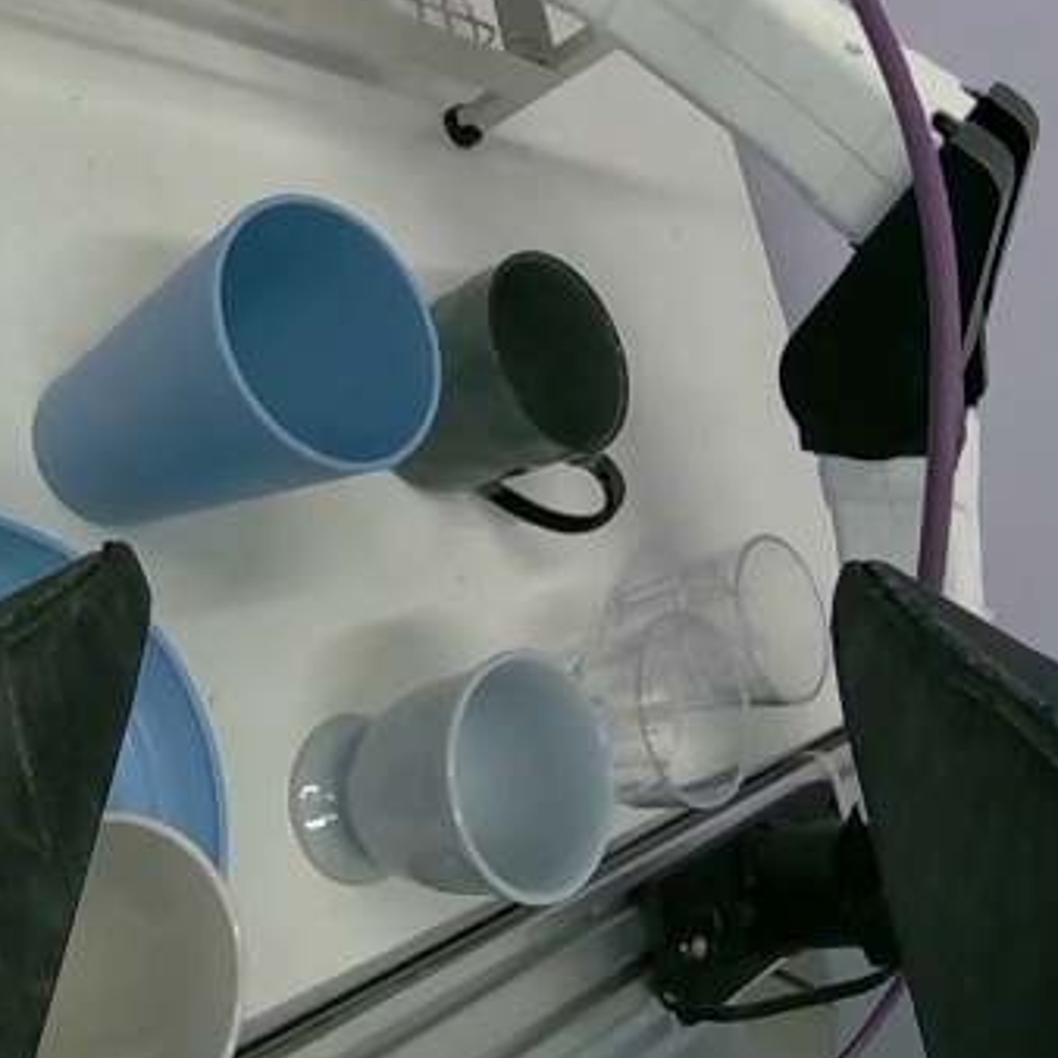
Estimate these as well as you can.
> If a gripper meant to grasp the leftmost of the blue tumbler or the dark mug in the image slipped onto the other one, which did it end up grasping?
the dark mug
> From the camera's view, which side of the blue tumbler should you push, left or right, to slide it toward the dark mug?
left
